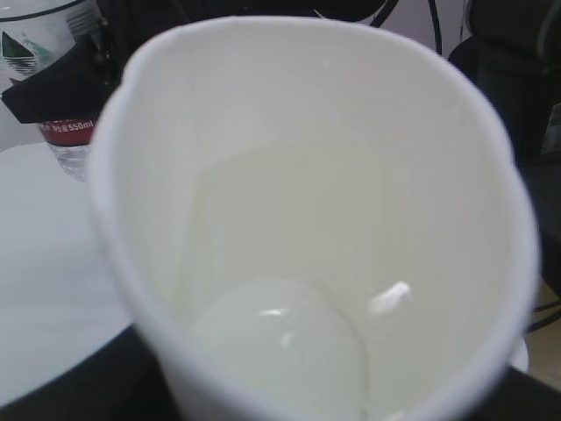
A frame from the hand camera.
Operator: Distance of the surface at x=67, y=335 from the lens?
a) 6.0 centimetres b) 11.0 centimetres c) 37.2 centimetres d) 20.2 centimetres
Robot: c
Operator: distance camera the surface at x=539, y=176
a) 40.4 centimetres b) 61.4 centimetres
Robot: a
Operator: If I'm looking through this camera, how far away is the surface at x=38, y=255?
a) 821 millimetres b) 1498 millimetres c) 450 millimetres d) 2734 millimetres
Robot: c
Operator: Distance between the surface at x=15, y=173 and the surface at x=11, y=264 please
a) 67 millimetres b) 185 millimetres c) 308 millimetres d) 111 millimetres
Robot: b
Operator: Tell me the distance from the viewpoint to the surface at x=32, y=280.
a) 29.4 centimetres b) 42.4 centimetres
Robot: b
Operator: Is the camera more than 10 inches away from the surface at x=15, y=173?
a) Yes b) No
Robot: a
